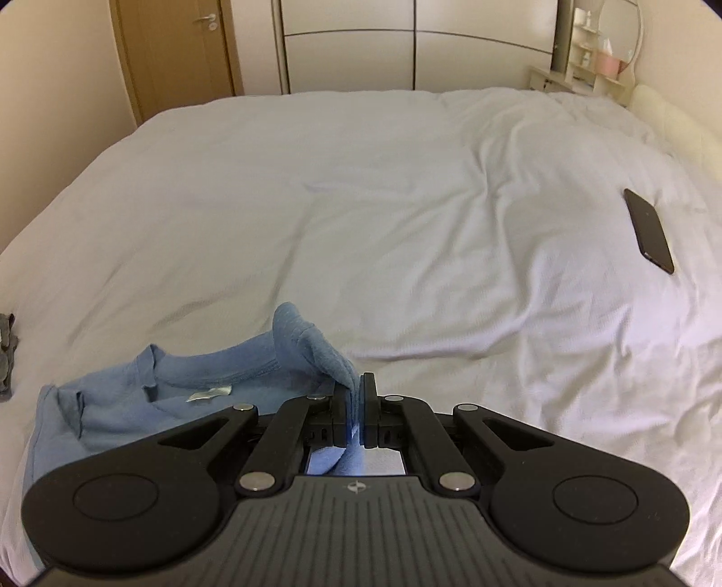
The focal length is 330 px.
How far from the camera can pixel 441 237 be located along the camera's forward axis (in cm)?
42.8

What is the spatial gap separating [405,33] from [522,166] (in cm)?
149.5

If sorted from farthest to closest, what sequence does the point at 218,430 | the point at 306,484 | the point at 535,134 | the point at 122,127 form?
the point at 122,127
the point at 535,134
the point at 218,430
the point at 306,484

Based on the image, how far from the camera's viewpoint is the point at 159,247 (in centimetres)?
45.6

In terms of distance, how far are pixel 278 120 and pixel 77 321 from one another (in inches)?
26.85

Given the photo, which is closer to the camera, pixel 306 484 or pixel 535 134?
pixel 306 484

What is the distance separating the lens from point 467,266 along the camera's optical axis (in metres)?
0.390

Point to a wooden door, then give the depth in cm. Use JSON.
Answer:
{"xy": [176, 50], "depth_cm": 128.8}

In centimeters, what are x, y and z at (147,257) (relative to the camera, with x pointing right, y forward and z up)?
(-32.3, 44.4, 7.2)

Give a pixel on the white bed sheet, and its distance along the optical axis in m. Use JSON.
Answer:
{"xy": [361, 203], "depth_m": 0.499}

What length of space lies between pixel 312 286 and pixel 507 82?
1.887 m

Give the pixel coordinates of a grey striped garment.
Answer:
(7,357)

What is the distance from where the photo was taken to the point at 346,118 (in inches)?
29.81

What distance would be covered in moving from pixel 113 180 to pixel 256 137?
0.377m

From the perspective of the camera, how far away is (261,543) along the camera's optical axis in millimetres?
40

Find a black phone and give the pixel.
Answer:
(650, 230)

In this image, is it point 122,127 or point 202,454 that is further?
point 122,127

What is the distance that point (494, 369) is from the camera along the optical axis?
1.009ft

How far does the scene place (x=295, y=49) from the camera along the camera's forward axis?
1.438 meters

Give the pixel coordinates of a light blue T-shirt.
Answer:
(190, 398)

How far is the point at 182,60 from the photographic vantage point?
1342mm

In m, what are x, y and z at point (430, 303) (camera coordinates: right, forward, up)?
(0.084, 0.365, 0.001)
